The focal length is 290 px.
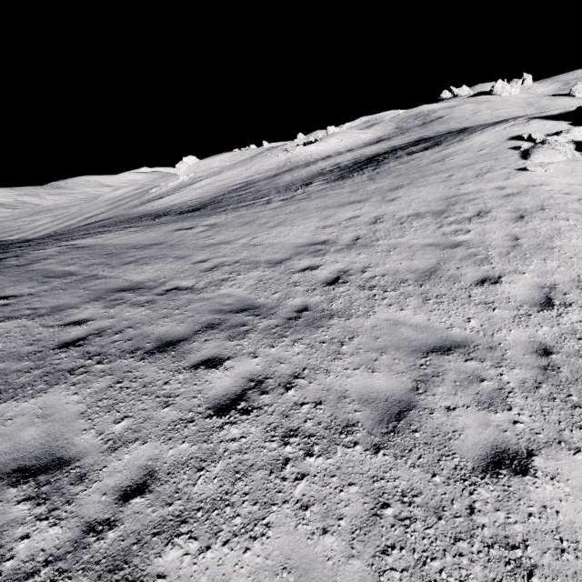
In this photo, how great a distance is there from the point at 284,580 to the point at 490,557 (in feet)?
5.62

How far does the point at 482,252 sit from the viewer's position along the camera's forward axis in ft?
23.6

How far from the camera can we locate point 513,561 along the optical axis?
7.77 feet

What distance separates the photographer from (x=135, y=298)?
7883 millimetres

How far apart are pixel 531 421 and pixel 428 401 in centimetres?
111

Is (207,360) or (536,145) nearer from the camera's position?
(207,360)

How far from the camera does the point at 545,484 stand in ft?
9.34

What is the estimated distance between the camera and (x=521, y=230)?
7699 mm

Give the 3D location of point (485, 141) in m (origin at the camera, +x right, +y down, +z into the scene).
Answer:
(10.77, -8.30, 16.14)

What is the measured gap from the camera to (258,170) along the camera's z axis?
136ft

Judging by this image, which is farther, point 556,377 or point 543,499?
point 556,377

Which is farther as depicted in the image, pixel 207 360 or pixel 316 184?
pixel 316 184

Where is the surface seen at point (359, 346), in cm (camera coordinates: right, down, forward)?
(119, 95, 503)

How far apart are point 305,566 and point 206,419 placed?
199 cm

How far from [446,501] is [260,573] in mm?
1816

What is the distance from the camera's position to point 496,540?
2496 millimetres

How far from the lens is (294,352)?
5008mm

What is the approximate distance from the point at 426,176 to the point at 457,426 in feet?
42.8

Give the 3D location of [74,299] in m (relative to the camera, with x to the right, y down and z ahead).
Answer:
(-6.06, 0.24, 8.13)

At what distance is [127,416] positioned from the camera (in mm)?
4051

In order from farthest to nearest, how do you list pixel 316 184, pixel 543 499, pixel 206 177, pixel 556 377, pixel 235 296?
1. pixel 206 177
2. pixel 316 184
3. pixel 235 296
4. pixel 556 377
5. pixel 543 499

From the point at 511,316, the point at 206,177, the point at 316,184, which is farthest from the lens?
the point at 206,177

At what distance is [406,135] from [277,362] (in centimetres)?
3951
